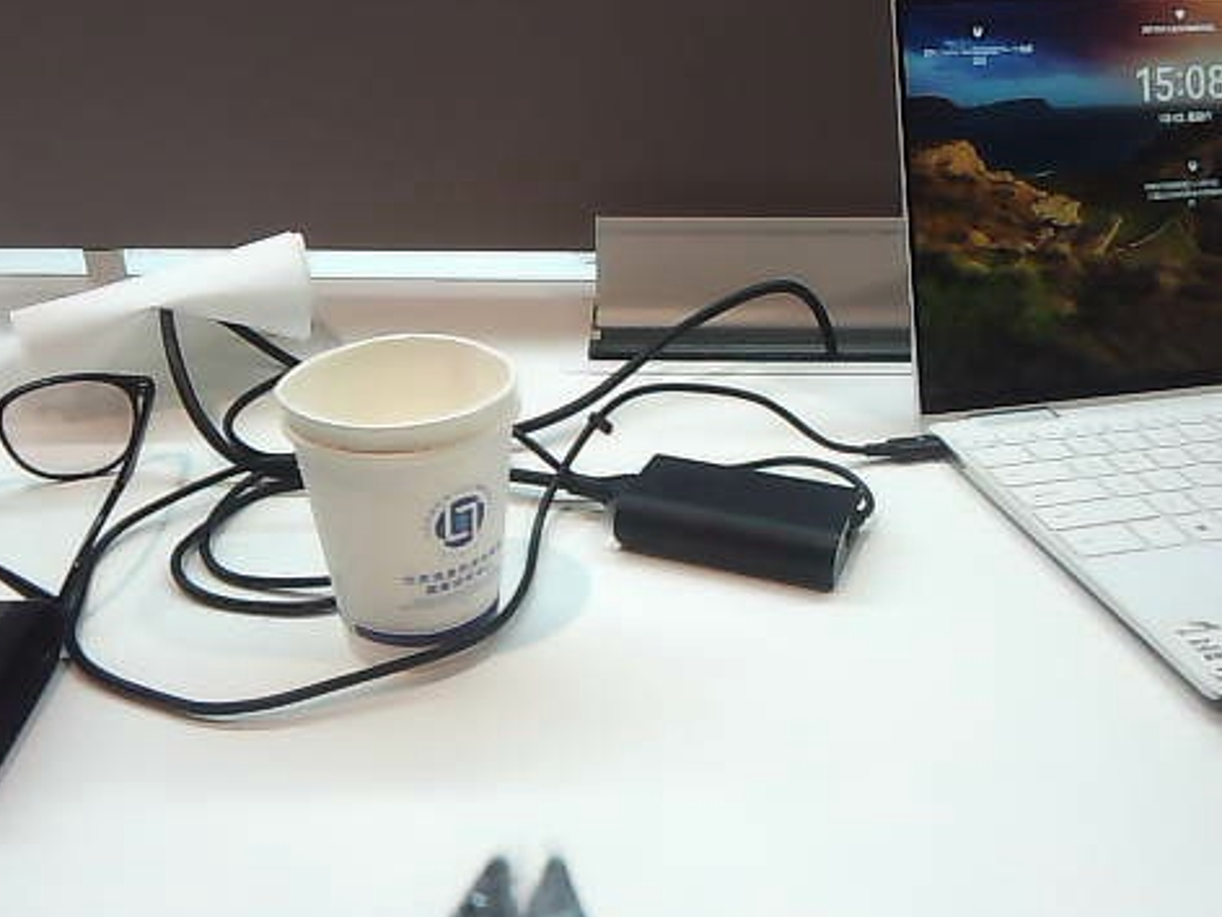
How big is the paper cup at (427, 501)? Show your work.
Physical span: about 10.4 cm
Endpoints: (381, 338), (465, 632)
Span in the image = sqrt((465 - 381)^2 + (632 - 338)^2) = 306 px
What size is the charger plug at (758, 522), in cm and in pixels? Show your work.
Physical span: about 9.0 cm
Endpoints: (618, 495), (846, 540)
Span in the image = sqrt((846 - 618)^2 + (540 - 495)^2) = 232 px
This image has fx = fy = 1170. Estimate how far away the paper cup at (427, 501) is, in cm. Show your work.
Distance = focal length * physical span / span in the image = 1170 * 10.4 / 306 = 39.8 cm
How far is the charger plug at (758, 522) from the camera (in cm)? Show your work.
Distance = focal length * physical span / span in the image = 1170 * 9.0 / 232 = 45.4 cm
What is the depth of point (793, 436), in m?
0.55
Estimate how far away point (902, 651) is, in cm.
40.3
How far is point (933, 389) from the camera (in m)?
0.56
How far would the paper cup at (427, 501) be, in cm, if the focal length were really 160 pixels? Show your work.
Distance = focal length * physical span / span in the image = 160 * 10.4 / 306 = 5.4 cm
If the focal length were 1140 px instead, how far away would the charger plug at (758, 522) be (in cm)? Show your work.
Distance = focal length * physical span / span in the image = 1140 * 9.0 / 232 = 44.2 cm
